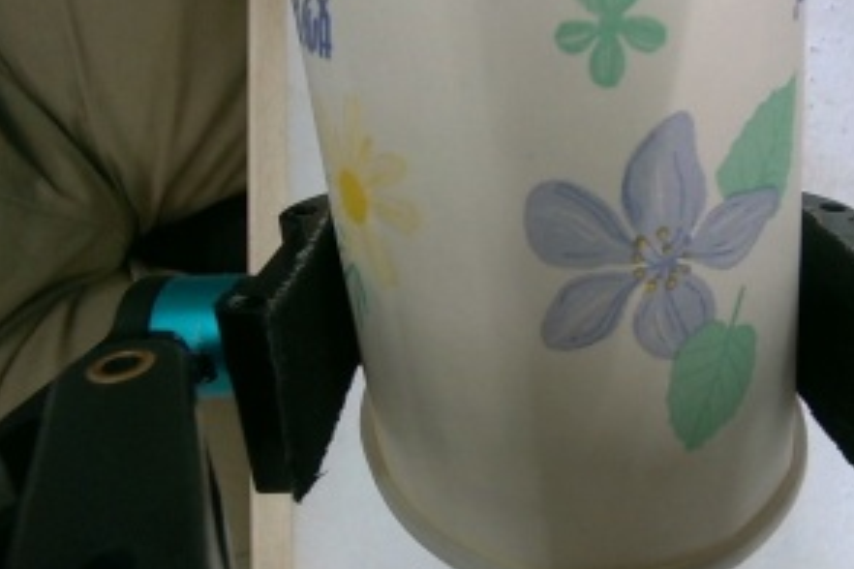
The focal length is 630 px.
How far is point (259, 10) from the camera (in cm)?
22.9
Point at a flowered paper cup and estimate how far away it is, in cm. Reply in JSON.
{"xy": [556, 59], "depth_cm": 6.3}
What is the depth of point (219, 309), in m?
0.075
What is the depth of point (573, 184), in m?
0.067
